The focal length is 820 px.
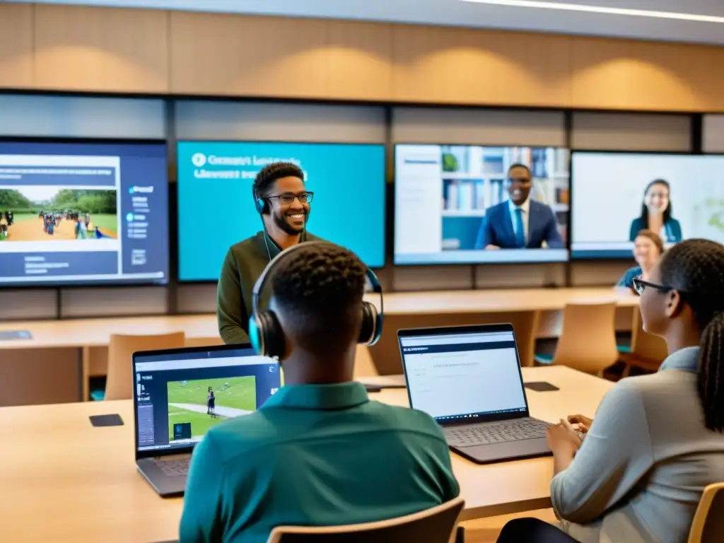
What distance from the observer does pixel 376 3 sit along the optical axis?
16.7ft

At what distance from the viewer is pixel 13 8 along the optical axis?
4.91 meters

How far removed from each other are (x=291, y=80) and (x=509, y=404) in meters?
3.54

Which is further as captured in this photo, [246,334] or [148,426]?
[246,334]

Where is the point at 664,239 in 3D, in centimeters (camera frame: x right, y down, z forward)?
(237, -25, 640)

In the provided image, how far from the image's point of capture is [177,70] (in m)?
5.20

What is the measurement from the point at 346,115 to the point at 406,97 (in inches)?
18.0

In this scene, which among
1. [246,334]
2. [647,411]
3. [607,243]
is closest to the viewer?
[647,411]

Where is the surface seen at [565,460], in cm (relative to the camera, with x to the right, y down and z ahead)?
(48, 45, 194)

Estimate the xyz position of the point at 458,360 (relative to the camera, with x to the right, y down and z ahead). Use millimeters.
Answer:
(282, 259, 2387)

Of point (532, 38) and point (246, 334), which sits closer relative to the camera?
point (246, 334)

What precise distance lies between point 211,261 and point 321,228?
782 mm

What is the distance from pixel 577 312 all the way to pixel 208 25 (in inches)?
117

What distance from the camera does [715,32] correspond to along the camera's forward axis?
19.9 feet

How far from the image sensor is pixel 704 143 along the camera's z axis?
6762mm

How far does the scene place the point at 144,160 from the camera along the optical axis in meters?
5.16

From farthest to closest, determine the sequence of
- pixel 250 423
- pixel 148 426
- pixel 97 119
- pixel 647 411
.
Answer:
1. pixel 97 119
2. pixel 148 426
3. pixel 647 411
4. pixel 250 423

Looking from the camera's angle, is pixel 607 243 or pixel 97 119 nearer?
pixel 97 119

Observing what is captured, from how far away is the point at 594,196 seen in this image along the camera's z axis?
6270mm

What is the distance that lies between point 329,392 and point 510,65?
507 cm

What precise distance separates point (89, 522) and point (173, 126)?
4104 mm

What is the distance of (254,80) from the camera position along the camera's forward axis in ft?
17.6

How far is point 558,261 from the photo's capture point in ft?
20.5
